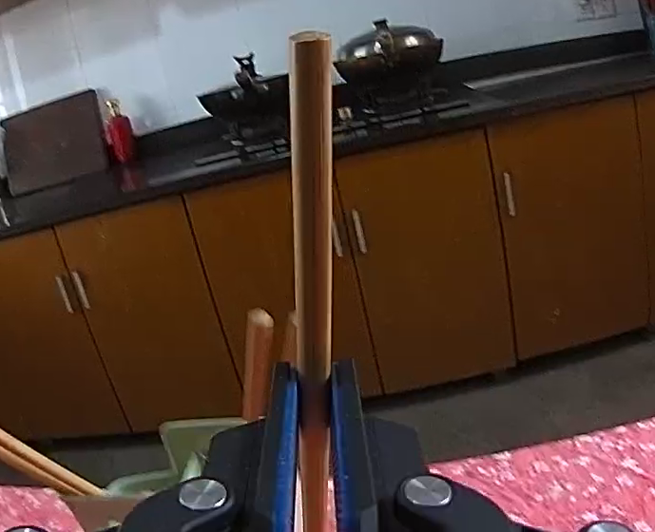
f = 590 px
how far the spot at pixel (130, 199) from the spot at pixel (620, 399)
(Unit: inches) They're about 54.1 in apart.
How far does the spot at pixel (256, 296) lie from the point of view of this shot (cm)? Depth: 151.6 cm.
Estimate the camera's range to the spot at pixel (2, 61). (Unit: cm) Looks like 186.7 cm.
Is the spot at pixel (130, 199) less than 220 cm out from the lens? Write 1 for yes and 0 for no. 1
